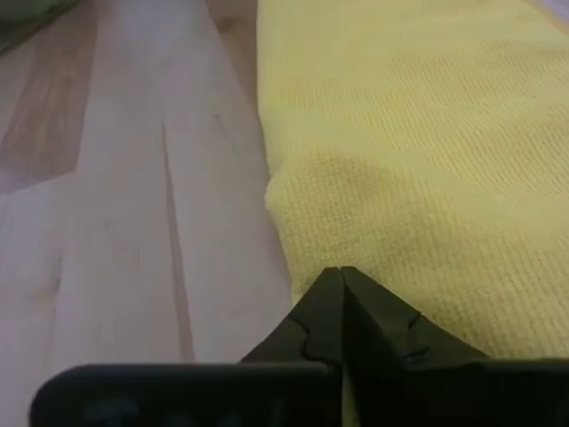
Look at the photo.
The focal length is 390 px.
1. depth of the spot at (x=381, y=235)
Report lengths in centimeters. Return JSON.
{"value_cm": 11.1}
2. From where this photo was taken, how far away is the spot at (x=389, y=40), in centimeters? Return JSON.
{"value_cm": 17.7}
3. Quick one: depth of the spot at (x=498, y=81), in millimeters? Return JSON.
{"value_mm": 145}
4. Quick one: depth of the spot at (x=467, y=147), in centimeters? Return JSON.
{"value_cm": 12.8}
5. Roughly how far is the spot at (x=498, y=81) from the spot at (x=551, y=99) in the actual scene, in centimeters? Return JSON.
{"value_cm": 2.0}
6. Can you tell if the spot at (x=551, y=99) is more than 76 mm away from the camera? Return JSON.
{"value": true}
